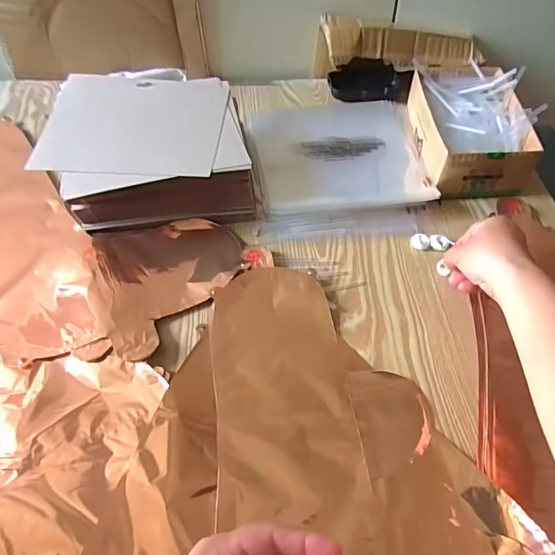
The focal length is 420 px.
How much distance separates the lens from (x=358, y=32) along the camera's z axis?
0.646 metres

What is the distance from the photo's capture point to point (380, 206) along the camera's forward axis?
21.01 inches

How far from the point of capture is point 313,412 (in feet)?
1.240

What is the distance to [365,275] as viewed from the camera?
47.6cm

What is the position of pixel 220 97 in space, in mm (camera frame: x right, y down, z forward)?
(-67, -225, 571)

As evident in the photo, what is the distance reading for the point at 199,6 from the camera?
0.646m

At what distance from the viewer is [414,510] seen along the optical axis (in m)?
0.321

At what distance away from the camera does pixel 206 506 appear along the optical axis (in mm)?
335

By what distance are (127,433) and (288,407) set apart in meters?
0.145

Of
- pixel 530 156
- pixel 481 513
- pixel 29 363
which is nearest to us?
pixel 481 513

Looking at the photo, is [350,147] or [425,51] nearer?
[350,147]

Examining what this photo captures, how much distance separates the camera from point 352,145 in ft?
1.960

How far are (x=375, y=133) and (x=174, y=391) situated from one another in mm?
450

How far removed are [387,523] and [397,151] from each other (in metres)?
0.467

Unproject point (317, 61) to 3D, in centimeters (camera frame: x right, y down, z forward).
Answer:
(7.1, -34.6, 71.6)

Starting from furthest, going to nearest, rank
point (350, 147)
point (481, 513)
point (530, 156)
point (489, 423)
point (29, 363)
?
point (350, 147) > point (530, 156) > point (29, 363) > point (489, 423) > point (481, 513)

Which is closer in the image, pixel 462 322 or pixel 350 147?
pixel 462 322

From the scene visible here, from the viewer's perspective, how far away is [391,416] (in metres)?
0.372

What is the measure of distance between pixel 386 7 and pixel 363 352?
56.5 cm

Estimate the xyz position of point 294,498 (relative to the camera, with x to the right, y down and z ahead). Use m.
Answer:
(0.016, 0.189, 0.336)

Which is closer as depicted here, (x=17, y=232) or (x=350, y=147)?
(x=17, y=232)

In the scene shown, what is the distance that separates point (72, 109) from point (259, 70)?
0.309 meters

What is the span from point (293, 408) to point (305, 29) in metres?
0.605
